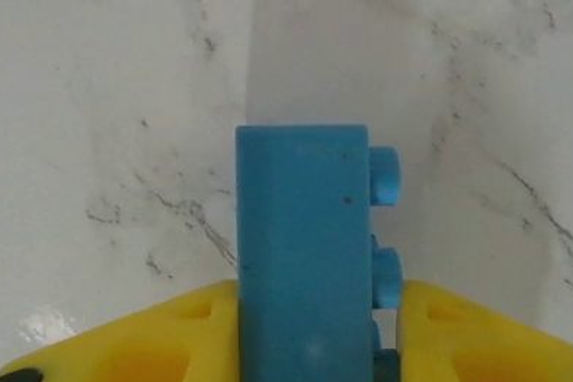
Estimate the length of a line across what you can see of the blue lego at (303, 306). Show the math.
Physical size ≈ 2.3 cm
Edges: (240, 308), (397, 305)
Size in pixels = √((397 - 240)² + (308 - 305)²) = 157 px
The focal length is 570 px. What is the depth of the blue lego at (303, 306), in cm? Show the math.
Depth = focal length · physical size / size in pixels = 570 · 2.3 / 157 = 8.4 cm
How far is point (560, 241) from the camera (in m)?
0.113
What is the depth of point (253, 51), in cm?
11.3
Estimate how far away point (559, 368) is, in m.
0.065
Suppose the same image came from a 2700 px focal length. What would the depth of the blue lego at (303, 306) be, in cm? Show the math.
Depth = focal length · physical size / size in pixels = 2700 · 2.3 / 157 = 39.6 cm
